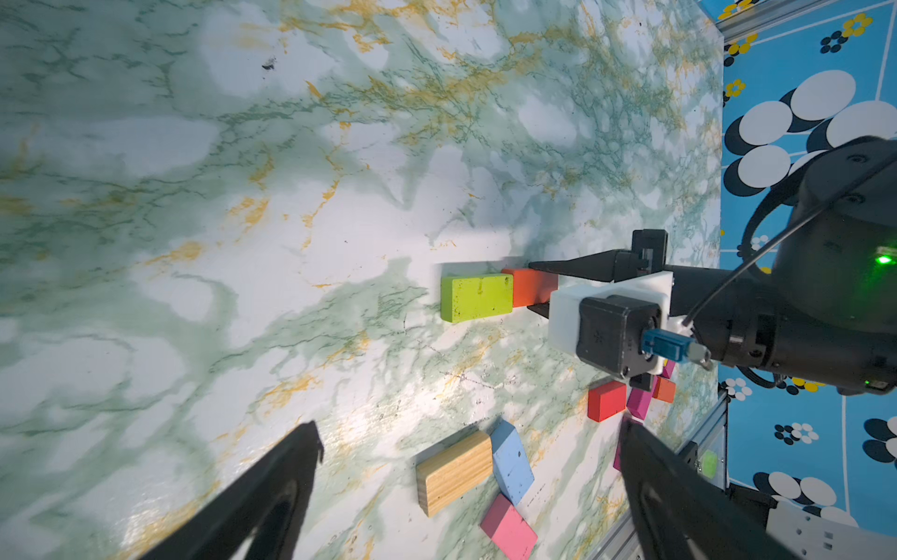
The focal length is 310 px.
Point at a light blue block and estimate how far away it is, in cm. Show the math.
Position in the image: (512, 469)
Edge pixels: (496, 427), (522, 497)
Apparent size = sqrt((522 - 496)^2 + (497 - 427)^2) = 75 px
True size ≈ 6.6 cm
Depth = focal length * true size / apparent size = 310 * 6.6 / 75 = 27.3 cm
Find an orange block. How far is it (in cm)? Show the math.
Position in the image: (534, 283)
Edge pixels: (530, 269), (530, 304)
Apparent size = 304 - 269 = 35 px
True size ≈ 2.9 cm
Depth = focal length * true size / apparent size = 310 * 2.9 / 35 = 25.7 cm
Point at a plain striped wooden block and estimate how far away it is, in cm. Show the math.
Position in the image: (456, 469)
Edge pixels: (418, 495), (491, 445)
Apparent size = sqrt((491 - 418)^2 + (495 - 445)^2) = 88 px
True size ≈ 6.3 cm
Depth = focal length * true size / apparent size = 310 * 6.3 / 88 = 22.2 cm
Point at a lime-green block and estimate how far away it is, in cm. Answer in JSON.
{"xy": [474, 296], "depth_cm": 23.2}
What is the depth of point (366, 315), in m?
0.197
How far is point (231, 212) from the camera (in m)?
0.155
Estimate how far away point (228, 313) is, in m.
0.155
